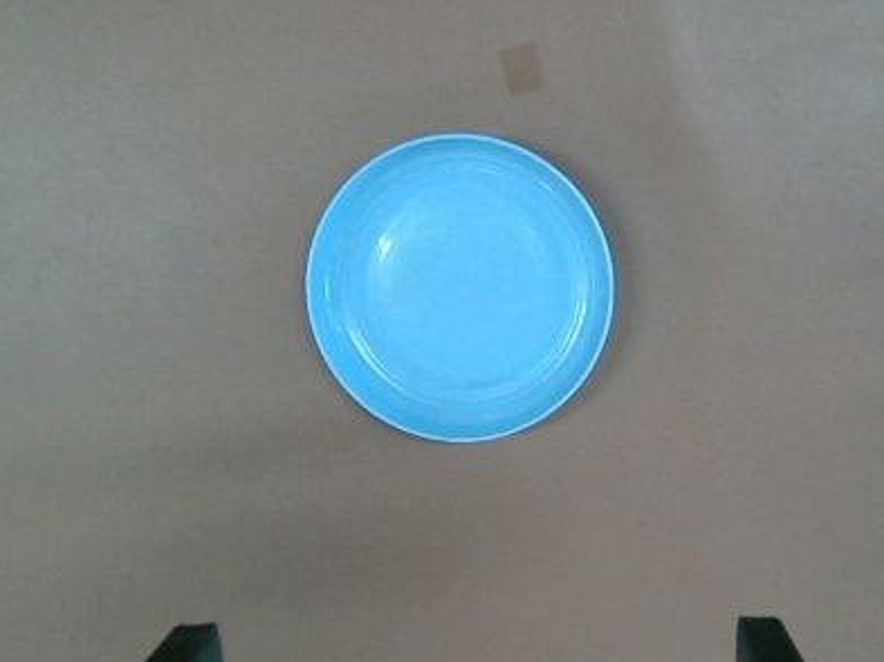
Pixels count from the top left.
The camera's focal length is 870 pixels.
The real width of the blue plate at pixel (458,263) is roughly 20 cm.
